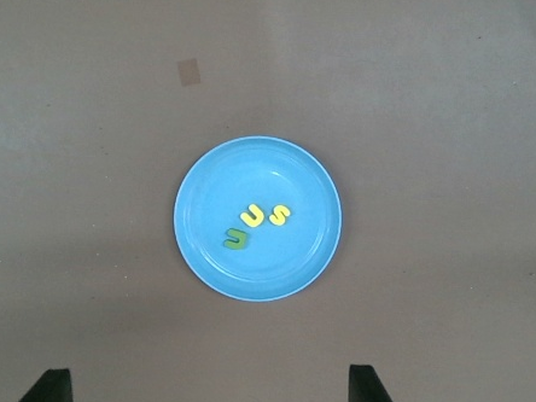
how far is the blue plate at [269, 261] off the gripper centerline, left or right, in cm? right 4.3 cm
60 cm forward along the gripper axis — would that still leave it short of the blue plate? no
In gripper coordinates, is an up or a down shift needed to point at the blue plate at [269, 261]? down
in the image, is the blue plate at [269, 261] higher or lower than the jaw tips higher
